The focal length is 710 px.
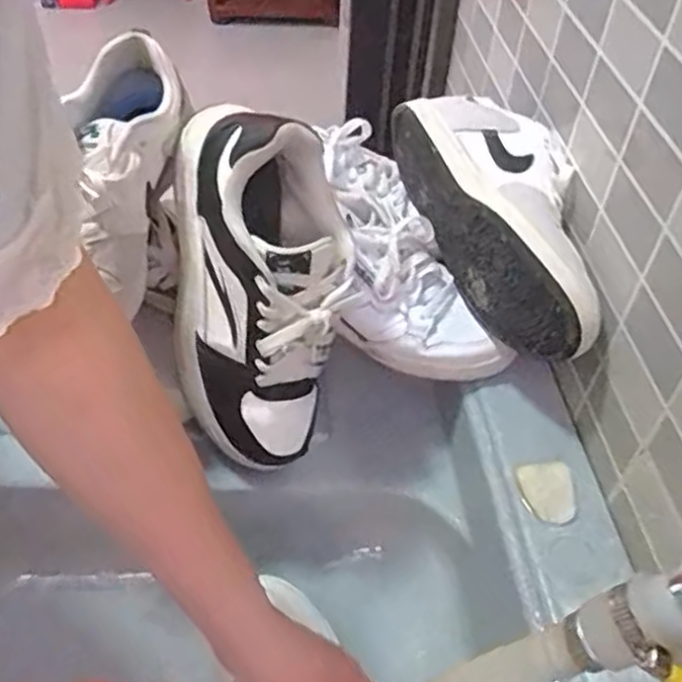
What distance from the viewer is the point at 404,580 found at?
1.991 feet

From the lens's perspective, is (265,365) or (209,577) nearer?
(209,577)

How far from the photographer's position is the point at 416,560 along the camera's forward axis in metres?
0.600

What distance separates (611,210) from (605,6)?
0.443ft

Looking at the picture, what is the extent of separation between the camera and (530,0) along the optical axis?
60.0 centimetres

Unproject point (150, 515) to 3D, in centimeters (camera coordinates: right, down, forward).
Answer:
(-10.6, 9.7, 39.5)

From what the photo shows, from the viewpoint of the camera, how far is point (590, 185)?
0.519 metres

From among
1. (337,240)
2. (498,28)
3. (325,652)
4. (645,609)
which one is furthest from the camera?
(498,28)

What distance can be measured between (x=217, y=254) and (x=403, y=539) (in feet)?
0.945

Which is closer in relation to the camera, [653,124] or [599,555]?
[653,124]

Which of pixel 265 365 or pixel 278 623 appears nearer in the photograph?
pixel 278 623

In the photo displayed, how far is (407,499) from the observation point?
1.962 feet

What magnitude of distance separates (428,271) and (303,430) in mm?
167

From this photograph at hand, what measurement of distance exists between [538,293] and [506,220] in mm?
58

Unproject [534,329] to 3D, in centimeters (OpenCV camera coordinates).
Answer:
(13.7, -0.8, 50.4)

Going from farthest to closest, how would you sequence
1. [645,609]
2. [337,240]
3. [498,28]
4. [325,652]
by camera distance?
1. [498,28]
2. [337,240]
3. [325,652]
4. [645,609]

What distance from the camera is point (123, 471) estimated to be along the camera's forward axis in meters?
0.383

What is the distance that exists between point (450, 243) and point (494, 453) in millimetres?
171

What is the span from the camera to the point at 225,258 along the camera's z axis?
49.1cm

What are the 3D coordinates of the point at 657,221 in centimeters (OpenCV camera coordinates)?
(19.3, -7.3, 43.5)

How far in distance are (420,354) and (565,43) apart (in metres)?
0.260

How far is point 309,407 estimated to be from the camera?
56.3cm

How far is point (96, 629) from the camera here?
22.97 inches
